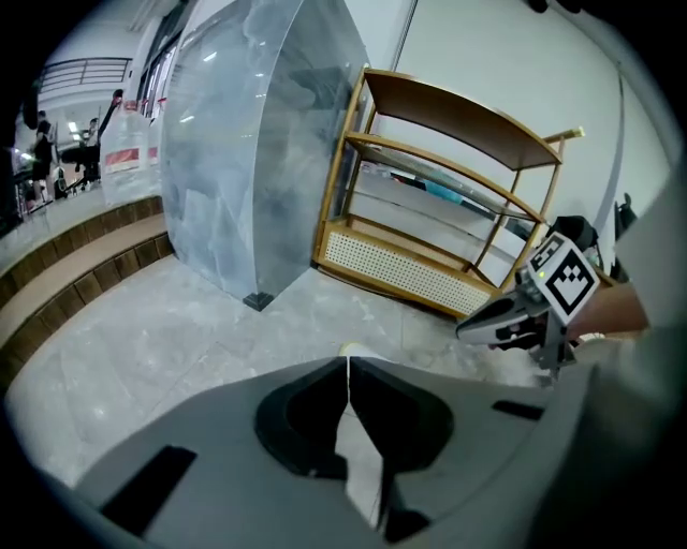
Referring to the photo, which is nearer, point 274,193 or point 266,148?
point 266,148

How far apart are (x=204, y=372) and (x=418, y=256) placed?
23.52 inches

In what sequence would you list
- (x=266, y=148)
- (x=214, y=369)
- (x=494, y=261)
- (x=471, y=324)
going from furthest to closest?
(x=494, y=261)
(x=214, y=369)
(x=266, y=148)
(x=471, y=324)

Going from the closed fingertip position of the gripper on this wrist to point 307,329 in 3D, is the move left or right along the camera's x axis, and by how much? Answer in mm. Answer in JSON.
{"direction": "left", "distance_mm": 99}

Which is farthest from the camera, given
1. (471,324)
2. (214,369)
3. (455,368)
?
(455,368)

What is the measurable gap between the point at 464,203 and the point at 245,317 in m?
0.889

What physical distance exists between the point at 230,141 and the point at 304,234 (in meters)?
0.307

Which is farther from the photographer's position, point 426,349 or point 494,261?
point 494,261

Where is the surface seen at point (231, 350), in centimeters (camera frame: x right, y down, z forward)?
(-24.0, 16.2, 28.7)

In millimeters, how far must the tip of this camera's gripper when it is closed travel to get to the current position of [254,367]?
282

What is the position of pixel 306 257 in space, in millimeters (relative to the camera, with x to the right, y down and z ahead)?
(-131, -59, 556)

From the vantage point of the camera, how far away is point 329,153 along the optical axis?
1.329 feet

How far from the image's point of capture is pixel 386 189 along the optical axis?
0.645 m

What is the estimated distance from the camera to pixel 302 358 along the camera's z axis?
12.61 inches

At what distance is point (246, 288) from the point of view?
364mm

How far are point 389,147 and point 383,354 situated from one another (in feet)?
1.760

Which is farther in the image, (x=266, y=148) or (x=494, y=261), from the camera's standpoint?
(x=494, y=261)

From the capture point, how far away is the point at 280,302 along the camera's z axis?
43.8cm

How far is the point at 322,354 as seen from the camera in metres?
0.340

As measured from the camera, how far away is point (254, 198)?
0.815ft

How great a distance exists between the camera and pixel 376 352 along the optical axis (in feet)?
1.236

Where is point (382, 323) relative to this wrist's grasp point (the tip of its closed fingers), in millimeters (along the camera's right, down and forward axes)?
(108, 93, 356)

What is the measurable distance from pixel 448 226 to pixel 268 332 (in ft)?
2.580

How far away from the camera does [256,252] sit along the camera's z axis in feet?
1.009

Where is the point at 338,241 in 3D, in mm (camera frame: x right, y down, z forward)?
(-17, -106, 515)

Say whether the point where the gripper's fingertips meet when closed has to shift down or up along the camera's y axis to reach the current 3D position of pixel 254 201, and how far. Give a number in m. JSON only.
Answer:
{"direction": "up", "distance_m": 0.184}

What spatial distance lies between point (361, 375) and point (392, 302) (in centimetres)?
49.7
